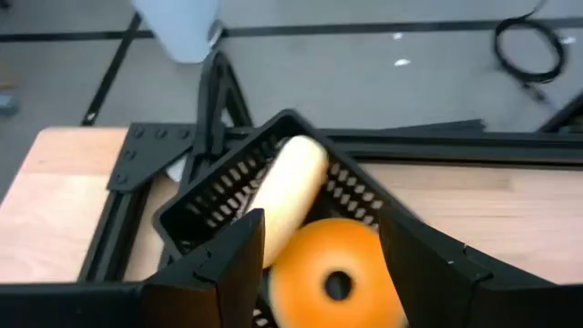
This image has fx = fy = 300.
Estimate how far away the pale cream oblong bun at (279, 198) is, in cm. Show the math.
Actual span ≈ 3.1 cm
Endpoints: (260, 187), (306, 213)
Span in pixels = √((306 − 260)² + (213 − 187)²) = 53 px
Distance = focal length × actual span ÷ span in pixels = 300 × 3.1 ÷ 53 = 17.5 cm
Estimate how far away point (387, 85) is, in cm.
132.1
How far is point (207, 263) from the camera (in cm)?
6.5
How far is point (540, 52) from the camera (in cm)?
126.7
